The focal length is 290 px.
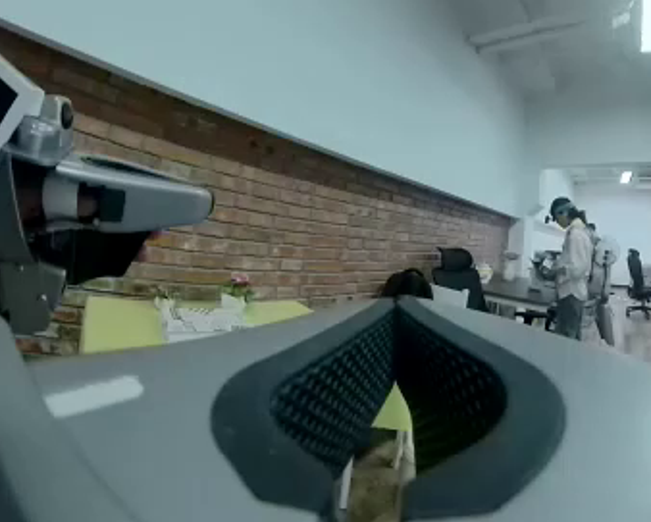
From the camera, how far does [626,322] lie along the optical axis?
2.987 m

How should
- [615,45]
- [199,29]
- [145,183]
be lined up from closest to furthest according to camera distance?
1. [145,183]
2. [199,29]
3. [615,45]

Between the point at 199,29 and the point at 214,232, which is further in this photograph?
the point at 214,232

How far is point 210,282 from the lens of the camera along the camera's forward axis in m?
1.137

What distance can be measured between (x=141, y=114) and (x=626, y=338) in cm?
471.1

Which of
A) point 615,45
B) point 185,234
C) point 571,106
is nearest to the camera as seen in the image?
point 185,234

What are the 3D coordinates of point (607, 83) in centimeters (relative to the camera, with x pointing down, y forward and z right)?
(-178.8, 185.4, 316.6)

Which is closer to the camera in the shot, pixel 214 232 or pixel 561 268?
pixel 214 232

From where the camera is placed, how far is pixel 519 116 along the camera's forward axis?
2.516 meters

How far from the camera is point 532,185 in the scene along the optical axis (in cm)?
275.2

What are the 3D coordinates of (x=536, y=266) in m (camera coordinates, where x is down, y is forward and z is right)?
(0.152, 2.001, 1.651)

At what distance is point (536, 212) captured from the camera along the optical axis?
290.0 centimetres

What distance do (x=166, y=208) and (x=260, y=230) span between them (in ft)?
3.455

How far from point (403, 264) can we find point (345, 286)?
480 millimetres

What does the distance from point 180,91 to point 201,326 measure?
692 mm

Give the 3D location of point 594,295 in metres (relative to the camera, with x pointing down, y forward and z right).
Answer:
(0.420, 1.660, 1.913)

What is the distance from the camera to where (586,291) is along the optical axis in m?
1.673

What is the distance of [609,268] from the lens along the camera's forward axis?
60.99 inches

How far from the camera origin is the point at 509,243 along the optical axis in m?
3.052

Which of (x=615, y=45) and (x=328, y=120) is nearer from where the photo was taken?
(x=328, y=120)

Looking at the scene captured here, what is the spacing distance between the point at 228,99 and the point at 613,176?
620.5 centimetres

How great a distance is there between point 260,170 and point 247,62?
41.8 centimetres

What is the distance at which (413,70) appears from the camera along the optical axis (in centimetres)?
135.8
